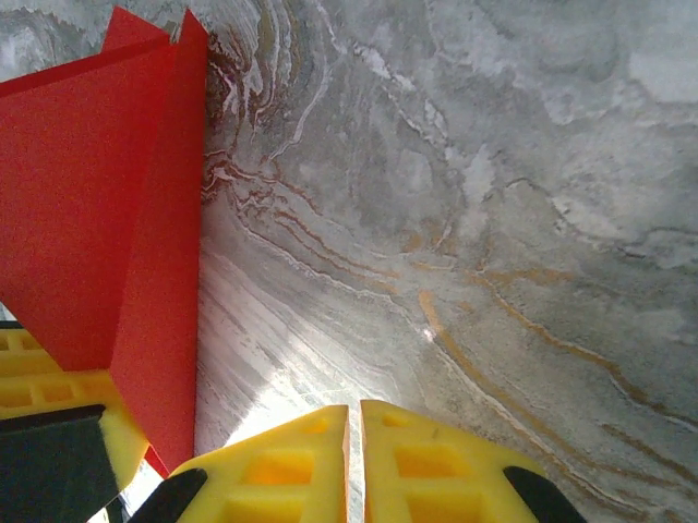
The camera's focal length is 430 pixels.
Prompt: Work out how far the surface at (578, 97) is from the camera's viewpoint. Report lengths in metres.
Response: Approximately 0.063 metres.

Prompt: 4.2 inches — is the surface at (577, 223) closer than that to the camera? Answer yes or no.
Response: Yes.

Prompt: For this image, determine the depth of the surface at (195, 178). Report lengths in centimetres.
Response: Approximately 13.9 centimetres.

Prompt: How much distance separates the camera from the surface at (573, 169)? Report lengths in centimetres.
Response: Approximately 6.5 centimetres.

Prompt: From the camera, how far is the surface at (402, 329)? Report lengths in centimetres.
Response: Approximately 9.6 centimetres.

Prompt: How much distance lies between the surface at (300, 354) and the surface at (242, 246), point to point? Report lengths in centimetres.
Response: Approximately 3.8 centimetres.

